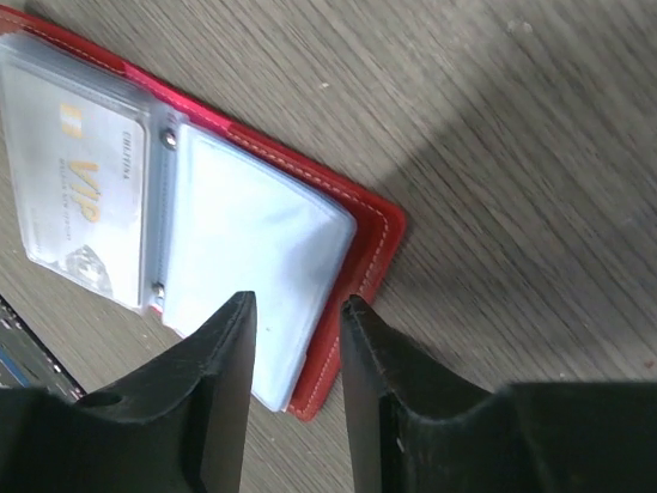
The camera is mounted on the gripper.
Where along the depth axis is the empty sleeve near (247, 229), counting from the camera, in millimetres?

156 mm.

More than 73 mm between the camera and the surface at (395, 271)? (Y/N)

Y.

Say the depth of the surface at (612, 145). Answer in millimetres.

107 mm.

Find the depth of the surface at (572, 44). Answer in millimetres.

101 mm.

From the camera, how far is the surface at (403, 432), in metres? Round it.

0.06 m.

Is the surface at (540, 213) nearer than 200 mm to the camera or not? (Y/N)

Y.

